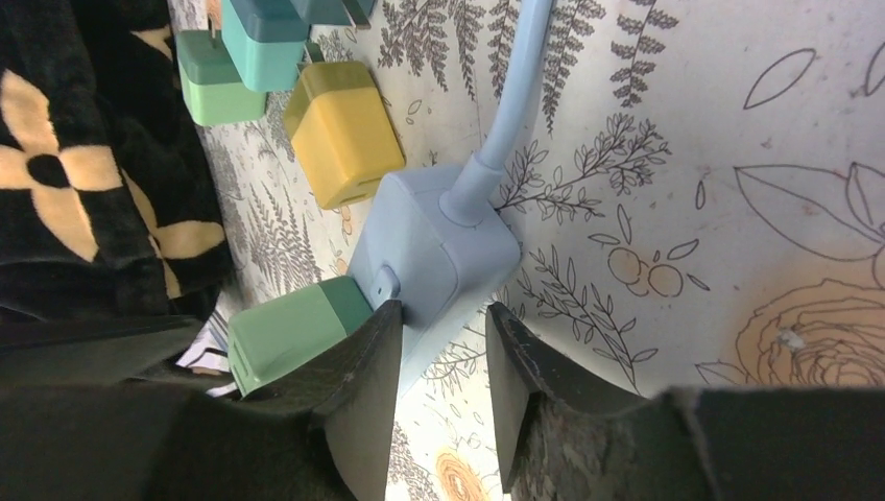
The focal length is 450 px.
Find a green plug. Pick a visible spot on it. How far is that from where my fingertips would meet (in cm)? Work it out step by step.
Where the fingertips would meet: pixel (444, 311), depth ≈ 14.9 cm
Green plug: pixel (284, 331), depth ≈ 14.8 cm
Ahead = object depth - fingertip depth = 14.8 - 14.9 = -0.1 cm
Right of the fingertips ≈ -5.3 cm
Down from the fingertips ≈ 0.7 cm
Distance = √(ahead² + right² + down²) = √((-0.1)² + (-5.3)² + 0.7²) = 5.3 cm
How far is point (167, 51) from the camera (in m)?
0.394
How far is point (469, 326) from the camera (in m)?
0.171
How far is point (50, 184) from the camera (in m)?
0.353
